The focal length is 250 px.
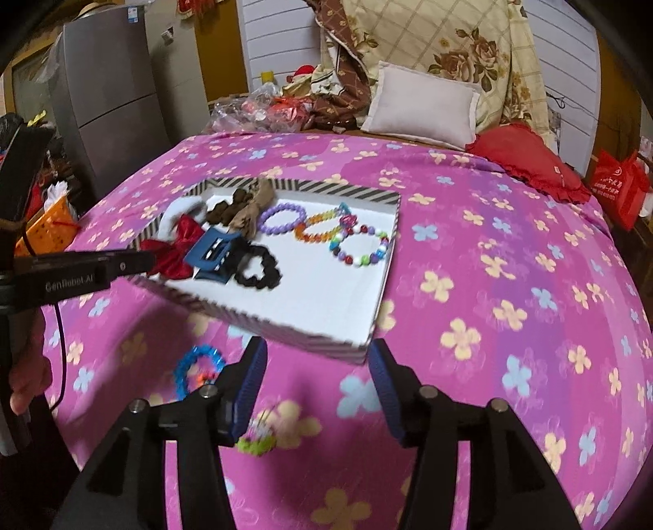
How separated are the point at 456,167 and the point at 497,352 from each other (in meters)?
0.439

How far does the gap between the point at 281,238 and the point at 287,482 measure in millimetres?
261

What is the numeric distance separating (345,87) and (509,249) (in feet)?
2.805

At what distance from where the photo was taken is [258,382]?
0.329 ft

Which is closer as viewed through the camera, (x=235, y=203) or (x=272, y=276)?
(x=272, y=276)

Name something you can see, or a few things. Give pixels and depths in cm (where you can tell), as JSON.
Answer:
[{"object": "grey fridge", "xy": [110, 94]}, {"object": "orange basket", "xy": [47, 228]}, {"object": "blue bracelet", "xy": [198, 367]}, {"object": "striped-rim white tray", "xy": [327, 343], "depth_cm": 17.3}]

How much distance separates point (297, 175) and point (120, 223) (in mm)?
402

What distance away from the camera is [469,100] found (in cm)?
62.4

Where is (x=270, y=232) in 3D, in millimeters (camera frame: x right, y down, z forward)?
(-56, -58, 310)

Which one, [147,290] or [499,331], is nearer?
[499,331]

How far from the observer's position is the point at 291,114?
797 mm

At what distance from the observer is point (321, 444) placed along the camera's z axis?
0.148 metres

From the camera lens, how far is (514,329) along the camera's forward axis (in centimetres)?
18.9

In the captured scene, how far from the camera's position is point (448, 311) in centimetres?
21.5

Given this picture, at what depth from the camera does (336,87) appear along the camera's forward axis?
0.762 metres

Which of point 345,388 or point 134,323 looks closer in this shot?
point 345,388

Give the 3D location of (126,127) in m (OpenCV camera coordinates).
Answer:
(-1.033, -0.828, 0.878)

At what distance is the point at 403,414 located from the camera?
0.069 meters
